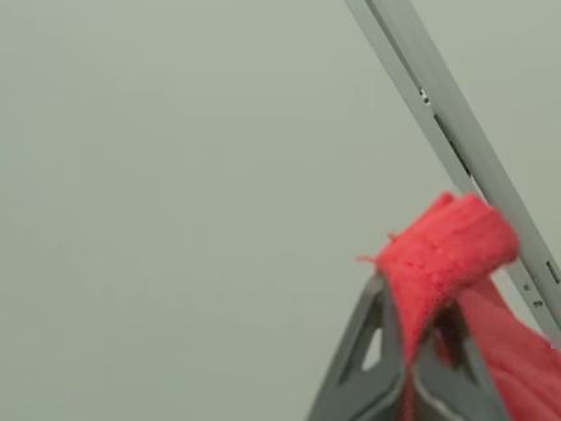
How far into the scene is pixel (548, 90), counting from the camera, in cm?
83.9

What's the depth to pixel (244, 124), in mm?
633

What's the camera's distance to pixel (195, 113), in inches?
24.1

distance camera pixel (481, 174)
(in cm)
77.0

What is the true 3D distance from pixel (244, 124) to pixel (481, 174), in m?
0.324

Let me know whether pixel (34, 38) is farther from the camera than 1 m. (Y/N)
N

